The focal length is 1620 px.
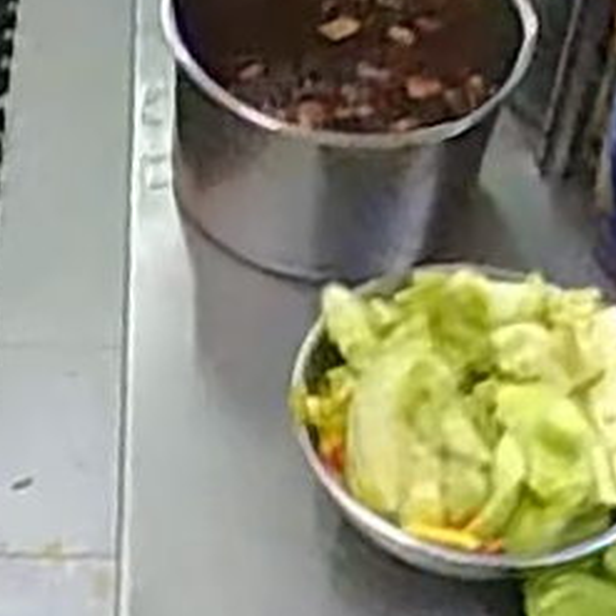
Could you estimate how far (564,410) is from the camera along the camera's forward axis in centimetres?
71.5

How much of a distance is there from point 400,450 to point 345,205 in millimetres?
194

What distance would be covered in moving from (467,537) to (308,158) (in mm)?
233

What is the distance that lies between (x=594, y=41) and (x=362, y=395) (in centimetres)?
29.8

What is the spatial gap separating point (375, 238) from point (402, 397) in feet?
0.60

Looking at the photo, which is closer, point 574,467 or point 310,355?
point 574,467

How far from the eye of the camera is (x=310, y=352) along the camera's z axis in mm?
770

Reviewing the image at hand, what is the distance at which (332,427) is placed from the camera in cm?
72.3

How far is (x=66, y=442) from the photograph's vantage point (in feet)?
6.16

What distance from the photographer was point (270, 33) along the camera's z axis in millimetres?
928

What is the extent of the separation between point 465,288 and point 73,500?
1.16 metres

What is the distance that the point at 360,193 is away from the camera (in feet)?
2.78

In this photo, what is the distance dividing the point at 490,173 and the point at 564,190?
0.153 feet

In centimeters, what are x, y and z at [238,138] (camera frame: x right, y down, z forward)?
(-3.6, -8.8, 83.5)

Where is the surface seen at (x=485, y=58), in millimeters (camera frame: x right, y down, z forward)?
(101, -143, 926)

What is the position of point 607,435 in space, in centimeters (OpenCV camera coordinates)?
(13.5, 5.7, 73.5)

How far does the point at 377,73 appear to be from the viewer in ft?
3.06

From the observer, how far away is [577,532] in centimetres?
72.7

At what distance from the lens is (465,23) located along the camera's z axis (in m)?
0.94
